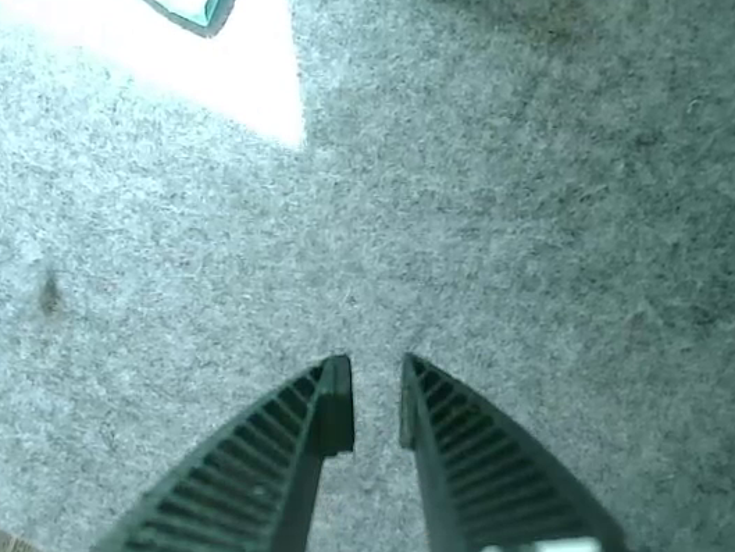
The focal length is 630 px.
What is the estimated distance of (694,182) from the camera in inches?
8.31

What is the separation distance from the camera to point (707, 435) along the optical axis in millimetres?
222

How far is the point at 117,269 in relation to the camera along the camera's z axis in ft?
0.799

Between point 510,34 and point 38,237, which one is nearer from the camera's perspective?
point 510,34

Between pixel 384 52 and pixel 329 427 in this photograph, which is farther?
pixel 384 52

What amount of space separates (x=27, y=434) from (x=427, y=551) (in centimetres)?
16.5

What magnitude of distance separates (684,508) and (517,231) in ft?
0.388

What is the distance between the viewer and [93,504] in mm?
258

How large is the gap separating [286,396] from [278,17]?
15.3cm

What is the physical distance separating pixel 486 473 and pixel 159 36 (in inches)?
7.87

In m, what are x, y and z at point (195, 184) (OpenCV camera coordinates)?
(-0.064, -0.034, 0.235)

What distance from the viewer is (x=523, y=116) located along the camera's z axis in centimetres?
21.5

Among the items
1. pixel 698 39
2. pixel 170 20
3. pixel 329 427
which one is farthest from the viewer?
pixel 170 20

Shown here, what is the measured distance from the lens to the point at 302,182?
229 mm

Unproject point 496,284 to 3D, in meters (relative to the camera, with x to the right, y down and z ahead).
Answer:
(0.047, 0.003, 0.224)

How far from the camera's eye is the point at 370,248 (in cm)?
22.9

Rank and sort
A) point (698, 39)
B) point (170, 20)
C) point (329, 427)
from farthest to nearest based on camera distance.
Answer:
1. point (170, 20)
2. point (698, 39)
3. point (329, 427)

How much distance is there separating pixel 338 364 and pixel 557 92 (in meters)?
0.135

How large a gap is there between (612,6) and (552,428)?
14.8 centimetres

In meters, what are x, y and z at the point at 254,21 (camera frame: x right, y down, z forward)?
(-0.040, -0.090, 0.223)

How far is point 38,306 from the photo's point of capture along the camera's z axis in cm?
25.0

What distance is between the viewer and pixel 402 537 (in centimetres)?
24.1
